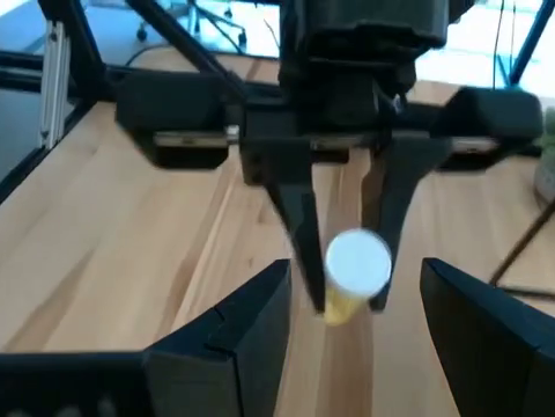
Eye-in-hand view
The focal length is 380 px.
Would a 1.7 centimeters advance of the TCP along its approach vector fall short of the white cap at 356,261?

Yes.

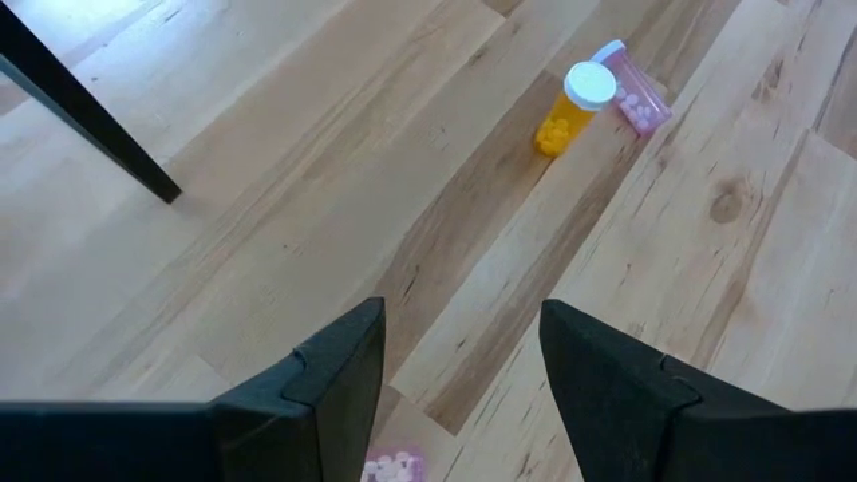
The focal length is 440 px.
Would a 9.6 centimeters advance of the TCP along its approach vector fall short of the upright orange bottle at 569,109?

Yes.

